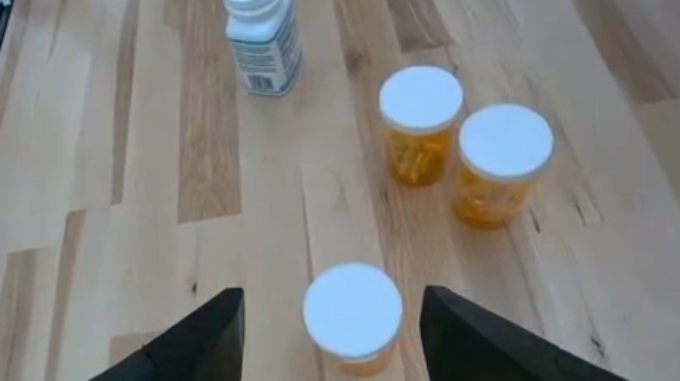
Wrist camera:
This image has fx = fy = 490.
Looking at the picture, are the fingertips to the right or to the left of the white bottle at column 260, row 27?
Right.
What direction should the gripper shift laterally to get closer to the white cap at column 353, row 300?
Right.
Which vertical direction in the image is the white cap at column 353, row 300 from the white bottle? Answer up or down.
Down.
